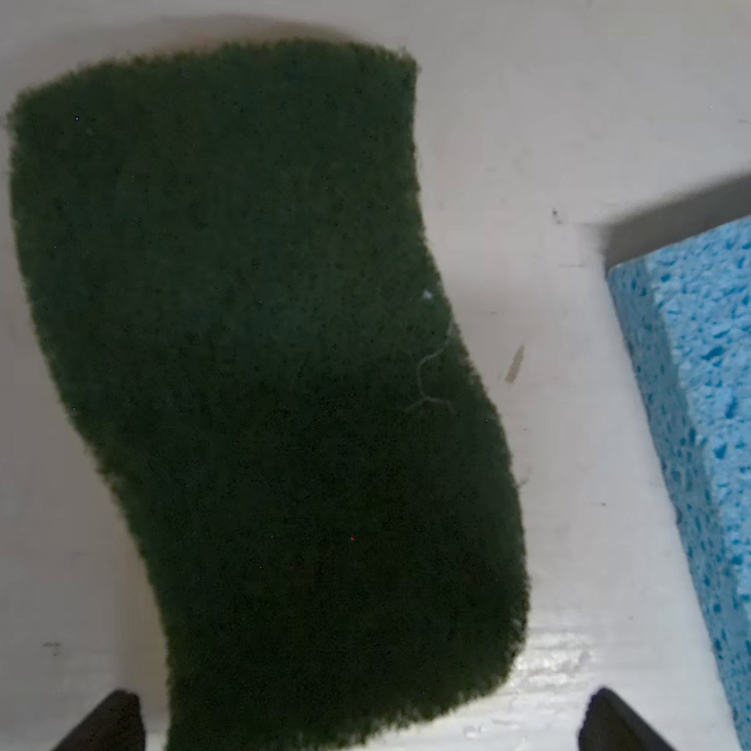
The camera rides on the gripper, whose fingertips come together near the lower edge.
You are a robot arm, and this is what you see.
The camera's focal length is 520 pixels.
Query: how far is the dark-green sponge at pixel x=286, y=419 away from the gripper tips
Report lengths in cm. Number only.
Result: 5.2
